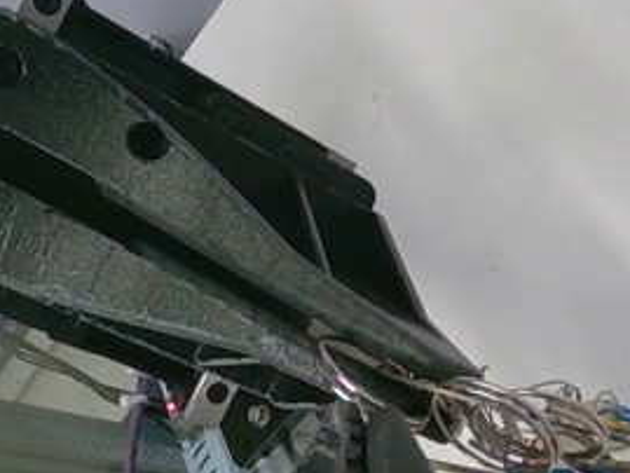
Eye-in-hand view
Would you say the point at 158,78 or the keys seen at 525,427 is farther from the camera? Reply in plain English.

It's the point at 158,78.

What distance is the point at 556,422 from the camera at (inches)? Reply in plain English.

The camera is 6.1 in from the point at 556,422.

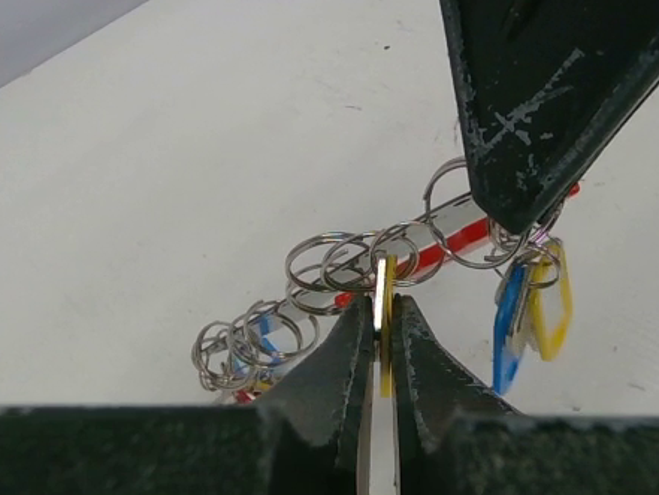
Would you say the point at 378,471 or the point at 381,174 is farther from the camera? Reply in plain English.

It's the point at 381,174.

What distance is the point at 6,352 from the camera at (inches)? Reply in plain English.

The camera is 13.4 in from the point at 6,352.

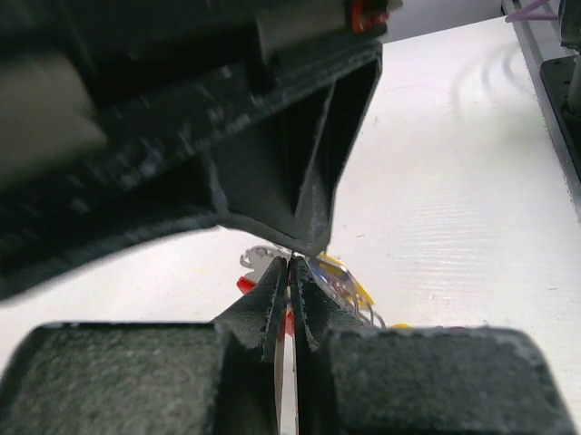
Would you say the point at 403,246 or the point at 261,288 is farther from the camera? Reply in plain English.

It's the point at 403,246.

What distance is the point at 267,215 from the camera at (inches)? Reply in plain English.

The camera is 4.0 in from the point at 267,215.

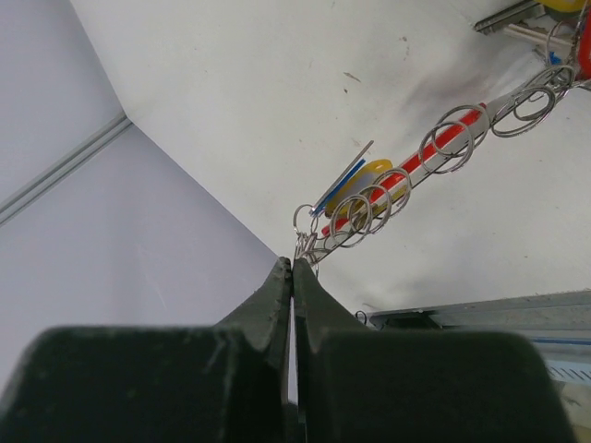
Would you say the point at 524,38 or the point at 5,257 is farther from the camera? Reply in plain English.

It's the point at 5,257.

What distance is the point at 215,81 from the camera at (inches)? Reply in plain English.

The camera is 16.6 in from the point at 215,81.

